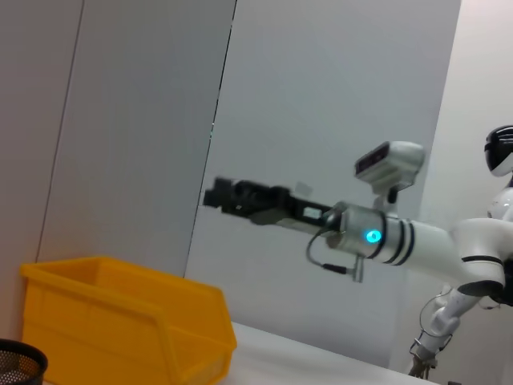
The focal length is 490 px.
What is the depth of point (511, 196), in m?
1.84
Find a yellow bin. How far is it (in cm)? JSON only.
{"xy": [111, 321], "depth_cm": 49.7}
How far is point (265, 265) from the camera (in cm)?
90.4
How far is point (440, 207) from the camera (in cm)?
239.7
